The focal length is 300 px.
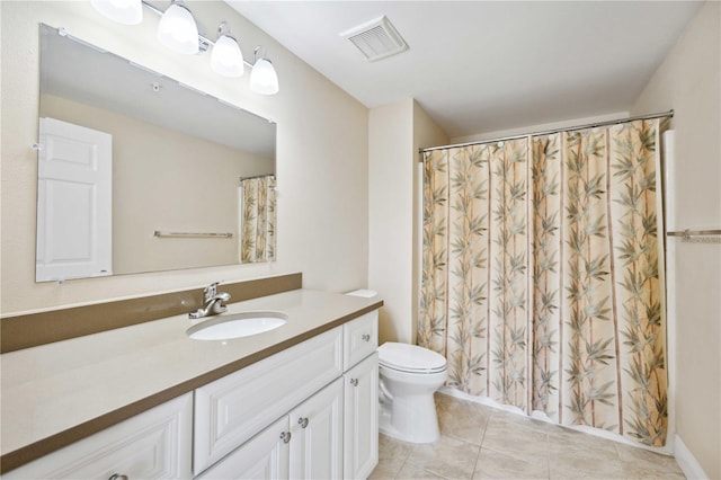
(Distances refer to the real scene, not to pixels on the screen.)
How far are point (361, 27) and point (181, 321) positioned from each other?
1576mm

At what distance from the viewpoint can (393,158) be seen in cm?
240

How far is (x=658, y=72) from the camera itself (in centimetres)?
187

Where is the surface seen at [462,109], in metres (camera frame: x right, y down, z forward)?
(0.85, -1.09, 2.53)

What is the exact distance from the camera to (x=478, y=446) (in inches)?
68.7

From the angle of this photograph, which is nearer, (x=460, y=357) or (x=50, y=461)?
(x=50, y=461)

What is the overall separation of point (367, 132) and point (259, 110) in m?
1.15

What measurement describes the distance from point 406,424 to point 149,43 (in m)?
2.21

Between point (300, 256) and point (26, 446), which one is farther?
point (300, 256)

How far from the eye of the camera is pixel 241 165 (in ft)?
4.73

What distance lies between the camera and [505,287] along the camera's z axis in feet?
6.89

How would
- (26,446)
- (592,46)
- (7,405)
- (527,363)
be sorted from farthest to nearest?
(527,363), (592,46), (7,405), (26,446)

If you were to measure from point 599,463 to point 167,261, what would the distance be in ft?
7.73

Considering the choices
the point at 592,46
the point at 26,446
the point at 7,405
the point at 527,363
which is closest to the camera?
the point at 26,446

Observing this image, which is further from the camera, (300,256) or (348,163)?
(348,163)

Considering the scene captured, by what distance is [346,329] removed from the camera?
121 centimetres

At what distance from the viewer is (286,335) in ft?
3.06

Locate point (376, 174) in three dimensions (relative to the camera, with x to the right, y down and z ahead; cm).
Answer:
(13, -54, 248)

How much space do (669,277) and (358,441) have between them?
1879mm

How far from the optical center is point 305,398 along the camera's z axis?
1.00 metres

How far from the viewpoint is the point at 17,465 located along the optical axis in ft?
1.42

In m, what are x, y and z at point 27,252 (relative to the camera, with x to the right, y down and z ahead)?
(-0.92, 0.04, 0.84)

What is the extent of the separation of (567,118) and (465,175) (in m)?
1.31
